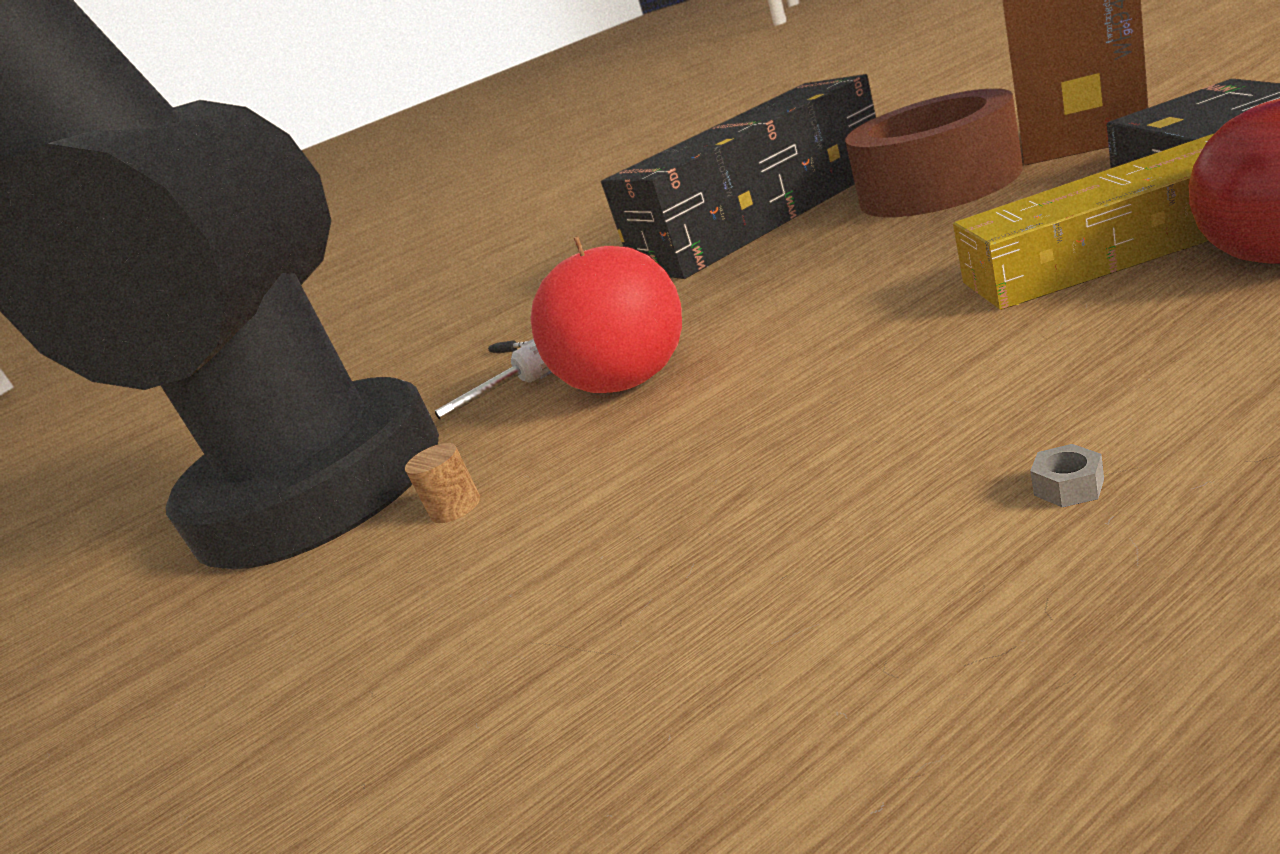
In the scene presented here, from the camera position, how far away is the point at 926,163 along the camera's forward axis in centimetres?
55.1

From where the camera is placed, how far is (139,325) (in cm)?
38.8

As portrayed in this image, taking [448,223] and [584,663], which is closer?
[584,663]

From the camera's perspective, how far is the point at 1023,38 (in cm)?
54.7

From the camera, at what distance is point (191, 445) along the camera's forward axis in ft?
2.140

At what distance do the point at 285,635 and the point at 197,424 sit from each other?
0.130m

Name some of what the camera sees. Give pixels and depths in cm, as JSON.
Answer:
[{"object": "plug", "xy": [505, 346], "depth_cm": 59.5}, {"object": "cylinder", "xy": [443, 483], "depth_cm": 40.4}]

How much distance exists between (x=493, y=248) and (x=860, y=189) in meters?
0.428

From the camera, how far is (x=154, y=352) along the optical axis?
394mm

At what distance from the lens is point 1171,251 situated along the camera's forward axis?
0.408 meters

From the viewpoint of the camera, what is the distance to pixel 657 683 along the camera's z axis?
0.898 feet

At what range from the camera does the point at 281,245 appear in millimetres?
426

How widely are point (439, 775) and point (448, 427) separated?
273mm

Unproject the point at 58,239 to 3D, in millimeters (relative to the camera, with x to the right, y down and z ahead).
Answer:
(-245, -79, 371)

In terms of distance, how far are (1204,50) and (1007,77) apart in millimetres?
169

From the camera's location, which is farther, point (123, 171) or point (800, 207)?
point (800, 207)

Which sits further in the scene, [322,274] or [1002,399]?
[322,274]

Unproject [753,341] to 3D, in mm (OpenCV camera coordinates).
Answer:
(62, -47, 480)
